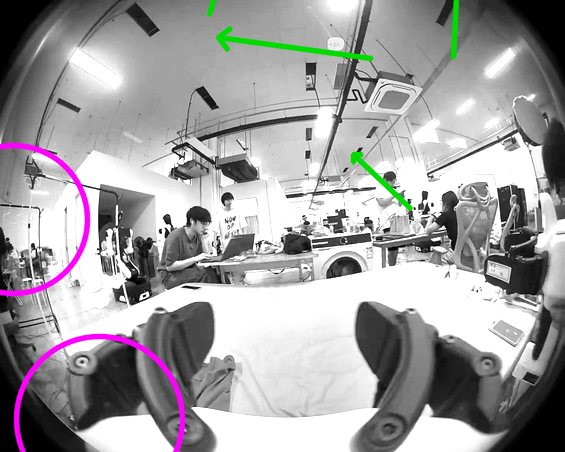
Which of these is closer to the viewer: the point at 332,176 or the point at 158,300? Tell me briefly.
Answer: The point at 158,300.
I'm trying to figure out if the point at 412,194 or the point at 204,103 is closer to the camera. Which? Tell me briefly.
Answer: The point at 204,103 is the nearer one.
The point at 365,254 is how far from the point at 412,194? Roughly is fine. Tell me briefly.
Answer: Straight line: 5.7 m.
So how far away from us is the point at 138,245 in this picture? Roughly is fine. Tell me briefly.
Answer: Close to 3.5 m.
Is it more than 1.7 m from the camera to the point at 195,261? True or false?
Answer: false
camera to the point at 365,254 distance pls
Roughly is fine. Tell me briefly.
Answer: Depth: 1.4 m.
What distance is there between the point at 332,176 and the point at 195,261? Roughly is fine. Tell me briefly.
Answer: Straight line: 8.6 m.
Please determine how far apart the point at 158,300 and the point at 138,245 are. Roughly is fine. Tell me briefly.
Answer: That's roughly 4.2 m.
